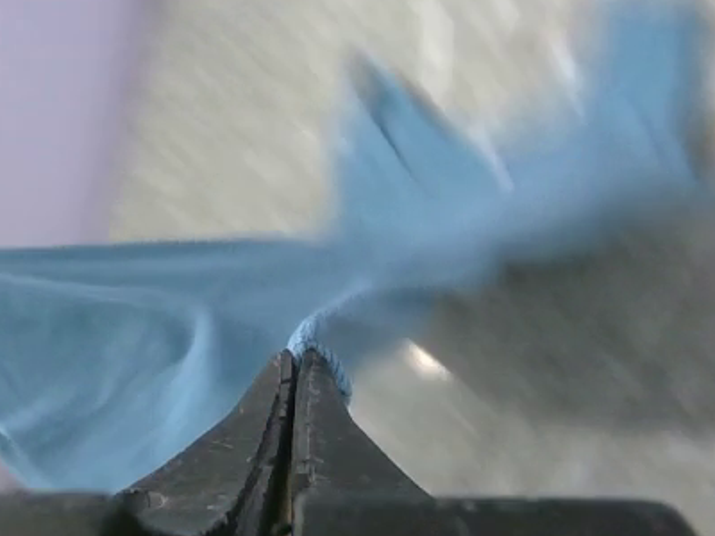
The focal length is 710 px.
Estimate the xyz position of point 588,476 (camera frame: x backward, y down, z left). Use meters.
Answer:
(-0.450, 0.133, -0.147)

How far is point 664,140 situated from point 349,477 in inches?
18.23

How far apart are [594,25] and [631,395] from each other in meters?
0.281

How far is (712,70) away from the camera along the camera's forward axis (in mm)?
479

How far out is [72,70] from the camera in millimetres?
905

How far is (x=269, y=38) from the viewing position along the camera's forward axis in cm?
78.7

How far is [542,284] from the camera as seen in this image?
0.507m

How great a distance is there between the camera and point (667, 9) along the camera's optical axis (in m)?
0.510

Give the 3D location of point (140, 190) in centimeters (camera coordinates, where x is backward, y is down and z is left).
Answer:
(-86.2, -9.6, 27.0)

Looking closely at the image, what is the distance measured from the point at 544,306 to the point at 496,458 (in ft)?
0.366

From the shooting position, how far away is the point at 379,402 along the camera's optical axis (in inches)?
22.08

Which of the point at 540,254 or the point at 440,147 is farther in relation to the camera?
the point at 440,147

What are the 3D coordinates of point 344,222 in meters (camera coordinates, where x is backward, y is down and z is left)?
(-0.633, -0.041, 0.013)

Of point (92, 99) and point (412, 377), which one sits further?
point (92, 99)

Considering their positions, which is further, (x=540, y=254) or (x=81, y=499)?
(x=540, y=254)

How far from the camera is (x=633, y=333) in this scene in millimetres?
459

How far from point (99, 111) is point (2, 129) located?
0.452 ft

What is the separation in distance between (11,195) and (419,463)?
1.999 ft

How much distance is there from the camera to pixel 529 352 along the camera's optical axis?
0.498m

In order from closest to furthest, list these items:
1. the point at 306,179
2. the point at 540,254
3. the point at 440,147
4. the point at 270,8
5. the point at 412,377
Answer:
the point at 540,254, the point at 412,377, the point at 440,147, the point at 306,179, the point at 270,8

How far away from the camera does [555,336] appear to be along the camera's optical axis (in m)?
0.491

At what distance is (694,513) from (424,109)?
0.374 m

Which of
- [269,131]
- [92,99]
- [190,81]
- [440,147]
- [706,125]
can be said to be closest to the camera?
[706,125]
